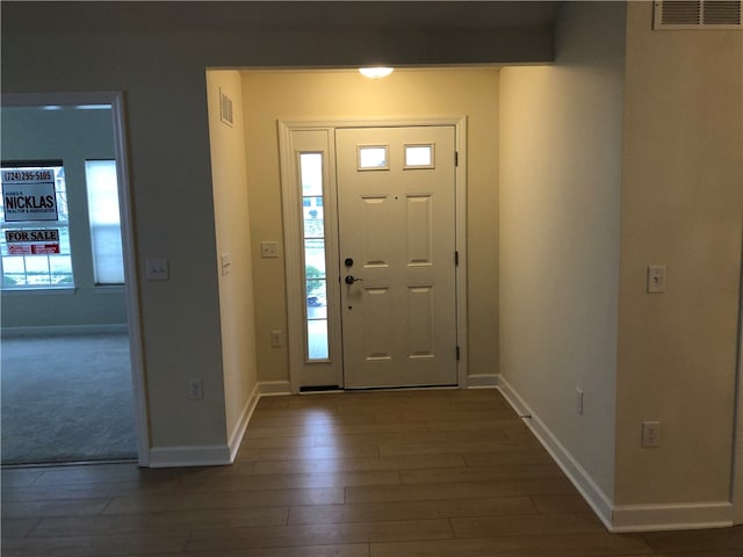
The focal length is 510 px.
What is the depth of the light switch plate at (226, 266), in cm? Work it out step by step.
Edges: (225, 253), (225, 275)
Real size ≈ 13.0 cm
Apparent size = 275 - 253 = 22 px
Depth = focal length × real size / apparent size = 510 × 13.0 / 22 = 301.4 cm
